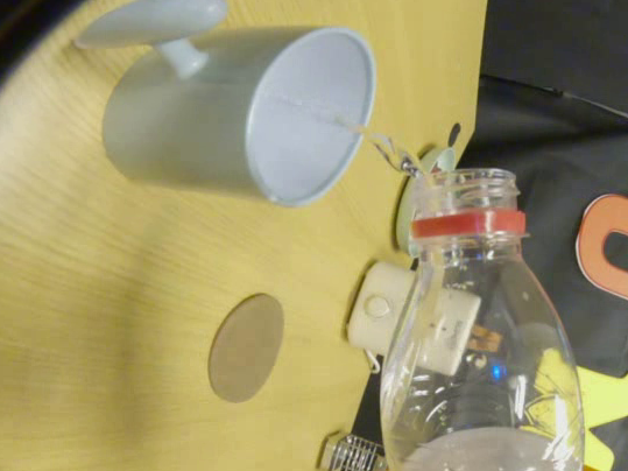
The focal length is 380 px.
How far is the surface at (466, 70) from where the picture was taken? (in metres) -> About 0.716 m
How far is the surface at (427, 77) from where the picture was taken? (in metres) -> About 0.580 m
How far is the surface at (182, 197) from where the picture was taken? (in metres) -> About 0.277 m
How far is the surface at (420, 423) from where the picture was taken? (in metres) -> About 0.083 m
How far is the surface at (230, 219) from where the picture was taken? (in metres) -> About 0.331 m
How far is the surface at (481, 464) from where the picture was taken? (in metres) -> About 0.070 m
